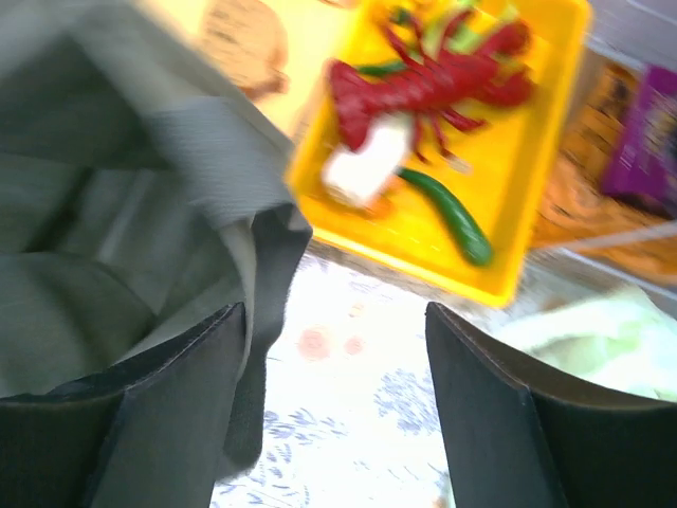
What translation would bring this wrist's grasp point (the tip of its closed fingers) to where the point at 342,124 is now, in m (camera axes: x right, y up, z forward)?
(0.005, 0.147, 0.248)

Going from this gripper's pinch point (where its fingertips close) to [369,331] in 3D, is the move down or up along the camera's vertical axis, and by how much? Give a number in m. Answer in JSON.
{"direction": "down", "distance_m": 0.059}

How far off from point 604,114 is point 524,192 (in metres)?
0.144

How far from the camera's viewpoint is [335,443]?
1.393 feet

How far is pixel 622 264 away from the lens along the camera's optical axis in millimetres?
394

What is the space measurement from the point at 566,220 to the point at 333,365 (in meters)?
0.291

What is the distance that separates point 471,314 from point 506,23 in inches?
12.97

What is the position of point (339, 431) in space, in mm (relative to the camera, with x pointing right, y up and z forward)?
(0, -178, 427)

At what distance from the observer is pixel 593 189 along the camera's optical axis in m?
0.440

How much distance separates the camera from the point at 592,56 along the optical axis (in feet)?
1.680

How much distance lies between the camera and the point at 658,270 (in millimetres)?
379

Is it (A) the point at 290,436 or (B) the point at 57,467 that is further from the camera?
(A) the point at 290,436

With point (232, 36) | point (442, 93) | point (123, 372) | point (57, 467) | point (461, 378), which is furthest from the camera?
point (232, 36)

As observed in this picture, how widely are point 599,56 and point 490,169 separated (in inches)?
8.21

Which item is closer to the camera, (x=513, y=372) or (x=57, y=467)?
(x=57, y=467)

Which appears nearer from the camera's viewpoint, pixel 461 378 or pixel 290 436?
pixel 461 378

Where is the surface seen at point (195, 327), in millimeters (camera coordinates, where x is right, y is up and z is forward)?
(-40, -19, 117)

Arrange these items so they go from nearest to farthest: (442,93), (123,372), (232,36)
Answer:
(123,372) → (442,93) → (232,36)

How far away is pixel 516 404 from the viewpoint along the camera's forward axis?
0.073 metres

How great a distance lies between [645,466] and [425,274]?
0.361 m

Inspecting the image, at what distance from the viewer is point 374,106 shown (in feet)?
1.276

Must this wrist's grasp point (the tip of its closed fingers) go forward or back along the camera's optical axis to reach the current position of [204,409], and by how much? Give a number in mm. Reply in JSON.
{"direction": "back", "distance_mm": 46}

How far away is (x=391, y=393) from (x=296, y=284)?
0.503 feet

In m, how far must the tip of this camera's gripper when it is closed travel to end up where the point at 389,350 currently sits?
0.312

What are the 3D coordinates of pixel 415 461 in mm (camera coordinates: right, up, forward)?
(80, -213, 434)

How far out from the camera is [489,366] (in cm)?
8.8

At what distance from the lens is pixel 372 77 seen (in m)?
0.454
